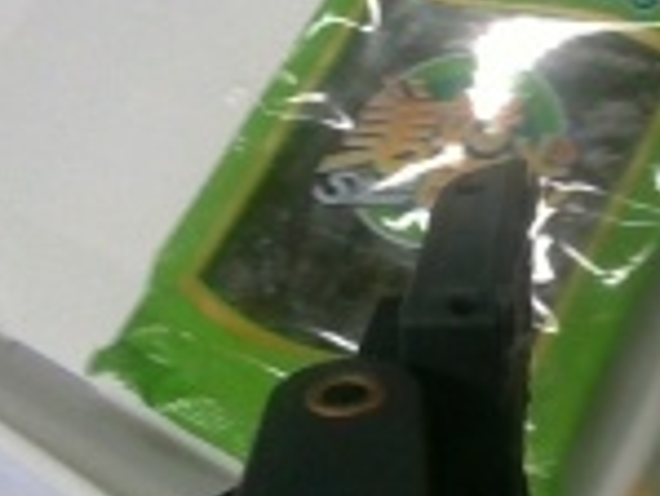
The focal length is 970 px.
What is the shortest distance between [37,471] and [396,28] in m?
0.140

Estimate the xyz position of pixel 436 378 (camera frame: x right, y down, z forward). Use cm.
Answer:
(0.9, 1.1, 7.9)

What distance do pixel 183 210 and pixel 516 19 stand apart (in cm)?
10.4

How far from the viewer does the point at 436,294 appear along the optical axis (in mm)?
82

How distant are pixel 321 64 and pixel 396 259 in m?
0.070

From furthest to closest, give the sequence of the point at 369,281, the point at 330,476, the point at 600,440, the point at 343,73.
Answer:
the point at 343,73 → the point at 369,281 → the point at 600,440 → the point at 330,476

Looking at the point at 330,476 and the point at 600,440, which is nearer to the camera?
the point at 330,476

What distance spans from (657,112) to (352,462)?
0.554 feet

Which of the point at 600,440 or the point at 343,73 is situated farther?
the point at 343,73

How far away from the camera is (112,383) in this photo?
26.2cm

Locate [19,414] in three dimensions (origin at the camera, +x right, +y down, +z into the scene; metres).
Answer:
(-0.075, 0.041, 0.266)

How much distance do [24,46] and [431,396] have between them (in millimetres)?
295

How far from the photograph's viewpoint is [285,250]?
9.90 inches

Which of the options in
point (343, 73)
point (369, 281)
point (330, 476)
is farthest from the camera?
point (343, 73)

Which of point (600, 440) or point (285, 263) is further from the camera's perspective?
point (285, 263)

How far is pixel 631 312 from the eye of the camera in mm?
195

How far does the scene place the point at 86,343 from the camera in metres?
0.272

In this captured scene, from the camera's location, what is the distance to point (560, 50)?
23.4cm

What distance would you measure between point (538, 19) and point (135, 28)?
14.0 centimetres

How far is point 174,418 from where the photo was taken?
24.5 centimetres

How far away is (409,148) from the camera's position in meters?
0.245

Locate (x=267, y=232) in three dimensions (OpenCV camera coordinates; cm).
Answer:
(-1.4, -0.4, 25.7)

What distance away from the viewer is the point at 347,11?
276 millimetres
